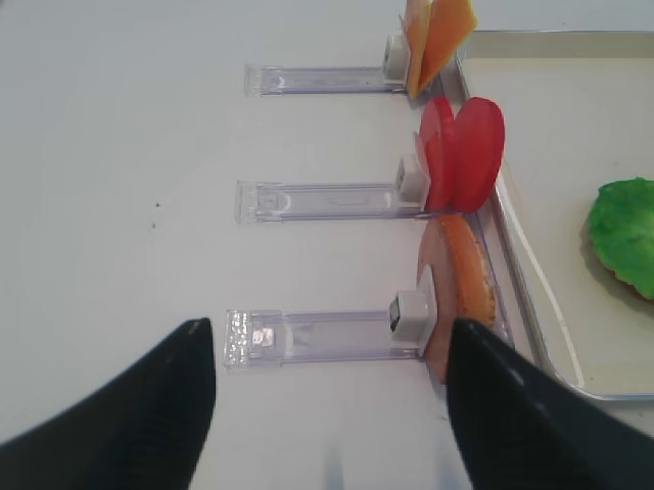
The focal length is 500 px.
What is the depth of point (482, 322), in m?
0.244
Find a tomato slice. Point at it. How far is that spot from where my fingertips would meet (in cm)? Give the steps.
Where the fingertips would meet: at (332, 338), depth ≈ 12.1 cm
Tomato slice: at (480, 121), depth ≈ 34.0 cm
Ahead = object depth - fingertip depth = 34.0 - 12.1 = 21.9 cm
Right of the fingertips ≈ 10.2 cm
Down from the fingertips ≈ -9.7 cm
Straight-line distance = √(ahead² + right² + down²) = √(21.9² + 10.2² + (-9.7)²) = 26.0 cm
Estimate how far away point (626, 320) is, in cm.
34.2
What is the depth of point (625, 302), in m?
0.350
